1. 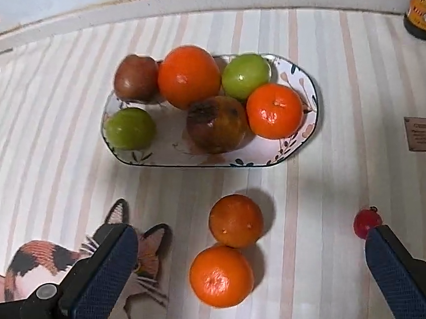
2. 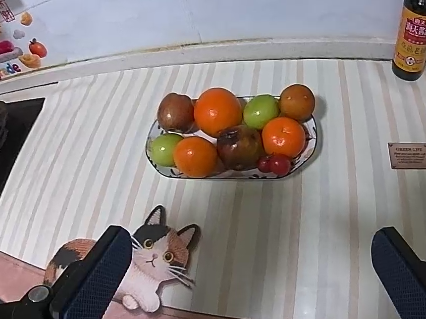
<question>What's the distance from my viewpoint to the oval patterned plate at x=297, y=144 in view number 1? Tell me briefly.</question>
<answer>It's roughly 32.6 cm from the lens.</answer>
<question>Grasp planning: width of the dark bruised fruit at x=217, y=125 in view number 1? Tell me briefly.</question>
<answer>Roughly 6.4 cm.</answer>
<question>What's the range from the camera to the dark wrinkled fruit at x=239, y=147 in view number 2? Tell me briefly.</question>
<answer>It's 41.0 cm away.</answer>
